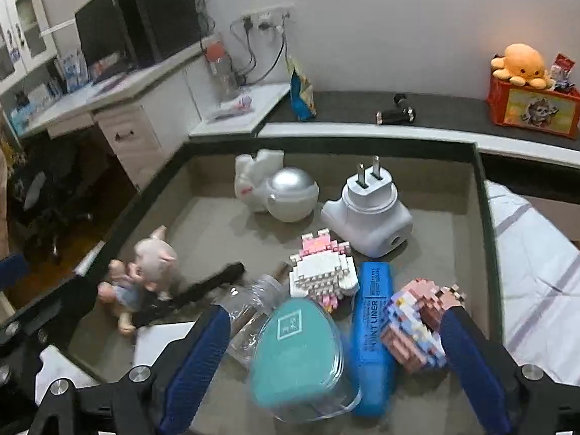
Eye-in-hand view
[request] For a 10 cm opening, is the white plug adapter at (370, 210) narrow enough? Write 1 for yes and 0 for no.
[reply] 1
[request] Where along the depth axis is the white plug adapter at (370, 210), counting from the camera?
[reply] 20.1 cm
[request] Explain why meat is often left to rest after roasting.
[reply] Resting lets the juices settle back through the meat, so less runs out when it is carved.
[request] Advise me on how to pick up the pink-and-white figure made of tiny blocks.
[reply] Grip it gently around its main body, since squeezing hard or pulling on small parts could break the blocks apart.
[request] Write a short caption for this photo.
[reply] A robot gripper reaches over a dark-rimmed tray holding an assortment of toys and small household items.
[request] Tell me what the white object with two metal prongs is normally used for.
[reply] It is normally plugged into a wall socket to draw electrical power.
